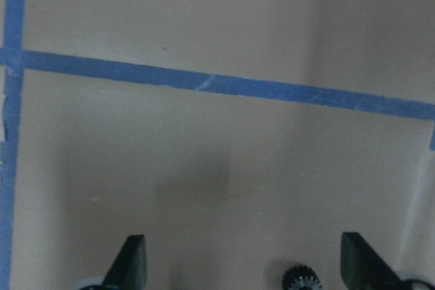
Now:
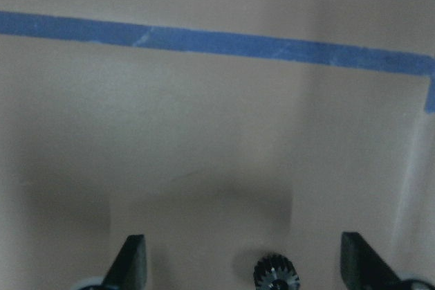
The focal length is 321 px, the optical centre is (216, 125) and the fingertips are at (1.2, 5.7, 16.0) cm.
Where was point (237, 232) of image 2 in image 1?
[270, 246]
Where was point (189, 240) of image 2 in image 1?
[229, 251]
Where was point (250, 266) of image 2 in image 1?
[279, 275]
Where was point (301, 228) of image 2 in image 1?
[324, 244]
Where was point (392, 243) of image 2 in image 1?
[399, 258]
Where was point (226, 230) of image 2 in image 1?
[261, 244]
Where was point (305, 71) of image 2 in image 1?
[334, 114]
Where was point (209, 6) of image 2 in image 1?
[259, 60]
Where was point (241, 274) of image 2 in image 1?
[272, 281]
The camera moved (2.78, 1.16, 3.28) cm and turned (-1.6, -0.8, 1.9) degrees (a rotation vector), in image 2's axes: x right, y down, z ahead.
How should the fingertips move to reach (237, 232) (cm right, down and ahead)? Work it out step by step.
Match in image 1: (270, 246)
Lens distortion: small
Corrected for the turn = (270, 246) rotated by (1.6, 0.8, -1.9) degrees = (278, 234)
Shift in x = 278 - 237 = 41 px
Pixels from centre = 278 - 216 = 62 px
Depth = (focal length * move right - pixels from centre * move ahead) / shift = (321 * 2.78 - 62 * 3.28) / 41 = (892.38 - 203.36) / 41 = 689.02 / 41 = 16.8 cm
Right of the camera = (x - centre x) * depth / focal length = (237 - 216) * 16.8 / 321 = 1.1 cm
Down from the camera = (y - centre y) * depth / focal length = (232 - 125) * 16.8 / 321 = 5.6 cm
From the fingertips = (right, down, depth) - fingertips = (1.1, 5.6, 16.8) - (1.2, 5.7, 16.0) = (-0.1, -0.1, 0.8) cm
If I closed now, would that point be between the fingertips? maybe
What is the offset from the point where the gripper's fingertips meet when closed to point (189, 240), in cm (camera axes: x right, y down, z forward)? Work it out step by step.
Match in image 1: (229, 251)
Lens distortion: small
Corrected for the turn = (229, 251) rotated by (1.6, 0.8, -1.9) degrees = (237, 240)
Shift in x = 237 - 189 = 48 px
Pixels from centre = 237 - 216 = 21 px
Depth = (focal length * move right - pixels from centre * move ahead) / shift = (321 * 2.78 - 21 * 3.28) / 48 = (892.38 - 68.88) / 48 = 823.5 / 48 = 17.2 cm
Right of the camera = (x - centre x) * depth / focal length = (189 - 216) * 17.2 / 321 = -1.4 cm
Down from the camera = (y - centre y) * depth / focal length = (240 - 125) * 17.2 / 321 = 6.2 cm
From the fingertips = (right, down, depth) - fingertips = (-1.4, 6.2, 17.2) - (1.2, 5.7, 16.0) = (-2.6, 0.5, 1.2) cm
If I closed now, would that point be between the fingertips? maybe
